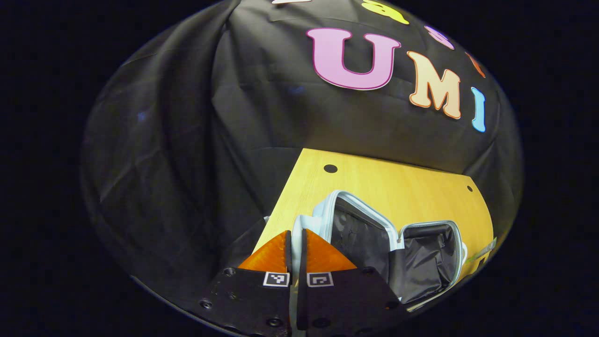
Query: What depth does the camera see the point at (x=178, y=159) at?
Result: The depth is 38.8 centimeters.
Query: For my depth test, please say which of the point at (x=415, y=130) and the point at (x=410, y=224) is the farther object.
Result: The point at (x=415, y=130) sits farther back.
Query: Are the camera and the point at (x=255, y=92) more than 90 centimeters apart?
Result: No
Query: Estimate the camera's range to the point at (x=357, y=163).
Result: I'd say 58.0 centimeters.
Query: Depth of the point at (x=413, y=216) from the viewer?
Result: Approximately 34.9 centimeters.
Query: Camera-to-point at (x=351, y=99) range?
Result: Maybe 46.1 centimeters.
